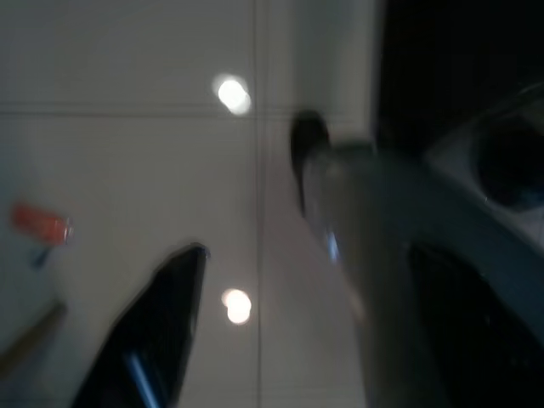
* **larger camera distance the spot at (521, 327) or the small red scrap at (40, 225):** the small red scrap at (40, 225)
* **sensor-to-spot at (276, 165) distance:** 24.8 in
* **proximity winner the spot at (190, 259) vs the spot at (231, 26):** the spot at (190, 259)
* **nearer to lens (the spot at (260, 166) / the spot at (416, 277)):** the spot at (416, 277)
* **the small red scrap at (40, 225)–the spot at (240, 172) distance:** 15.4 in
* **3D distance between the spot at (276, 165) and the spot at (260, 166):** 1.2 in
